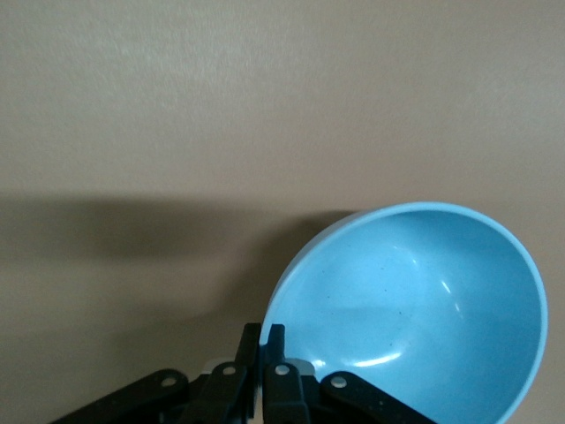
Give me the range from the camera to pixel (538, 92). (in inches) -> 9.0in
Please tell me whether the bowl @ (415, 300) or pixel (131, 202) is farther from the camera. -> the bowl @ (415, 300)
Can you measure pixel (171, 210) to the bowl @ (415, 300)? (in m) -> 0.147m
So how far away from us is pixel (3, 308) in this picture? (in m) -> 0.154m
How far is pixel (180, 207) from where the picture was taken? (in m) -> 0.169m
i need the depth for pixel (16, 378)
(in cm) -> 16.1cm
